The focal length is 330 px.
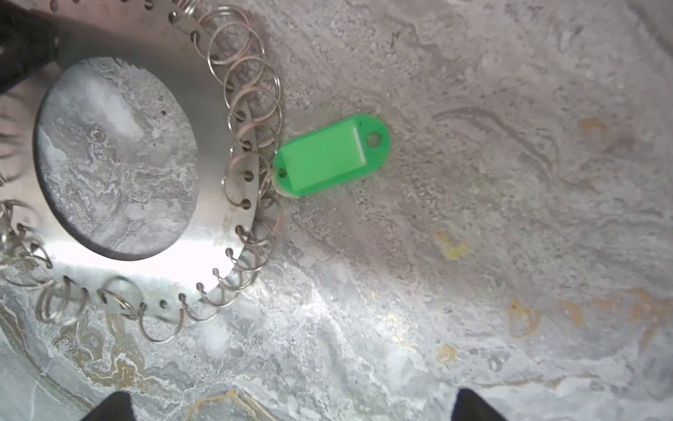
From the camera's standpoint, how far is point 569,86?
13.4 centimetres

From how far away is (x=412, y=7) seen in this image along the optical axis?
13.0cm

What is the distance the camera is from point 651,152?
13.8cm

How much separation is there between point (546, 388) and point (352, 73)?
15.1cm

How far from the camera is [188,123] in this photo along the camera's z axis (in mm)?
138

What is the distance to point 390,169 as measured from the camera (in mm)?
140

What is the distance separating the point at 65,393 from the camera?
0.544ft

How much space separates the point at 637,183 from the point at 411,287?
89 mm

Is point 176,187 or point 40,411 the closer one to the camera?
point 176,187

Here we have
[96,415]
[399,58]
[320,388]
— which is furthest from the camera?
[320,388]

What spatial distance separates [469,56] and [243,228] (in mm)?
111

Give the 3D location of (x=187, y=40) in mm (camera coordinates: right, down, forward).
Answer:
(-63, -67, 132)

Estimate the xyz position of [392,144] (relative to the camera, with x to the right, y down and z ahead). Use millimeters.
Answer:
(21, -25, 138)

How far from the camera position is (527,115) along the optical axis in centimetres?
13.6

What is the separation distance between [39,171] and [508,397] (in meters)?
0.244

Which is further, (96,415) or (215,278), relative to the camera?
(215,278)

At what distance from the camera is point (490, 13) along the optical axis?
0.426 ft

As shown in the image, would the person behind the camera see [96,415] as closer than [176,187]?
Yes

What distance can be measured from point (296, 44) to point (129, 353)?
16.6 centimetres

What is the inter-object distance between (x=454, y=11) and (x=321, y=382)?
0.518 ft

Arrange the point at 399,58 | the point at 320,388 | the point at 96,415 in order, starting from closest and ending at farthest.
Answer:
the point at 96,415 → the point at 399,58 → the point at 320,388

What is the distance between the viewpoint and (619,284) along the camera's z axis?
147 millimetres

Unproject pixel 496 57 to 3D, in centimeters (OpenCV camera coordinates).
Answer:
(5.7, -5.2, 13.2)
